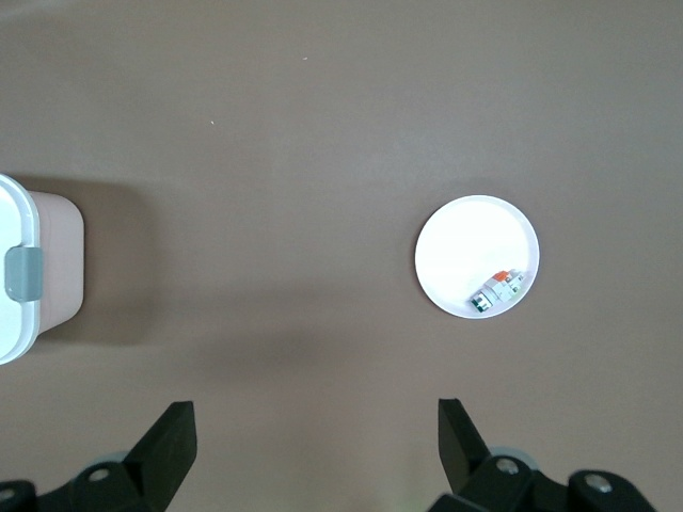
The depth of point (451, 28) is 23.5 in.
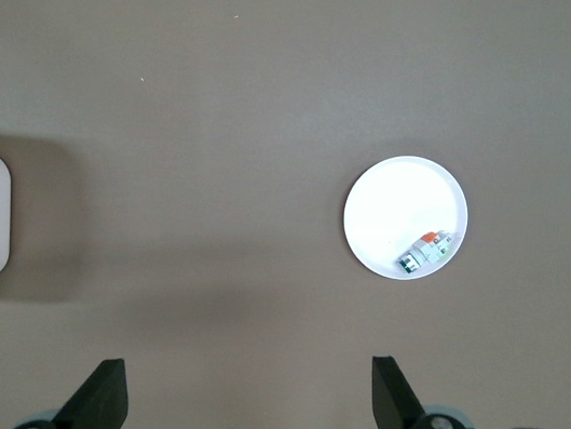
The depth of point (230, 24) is 24.0 in.
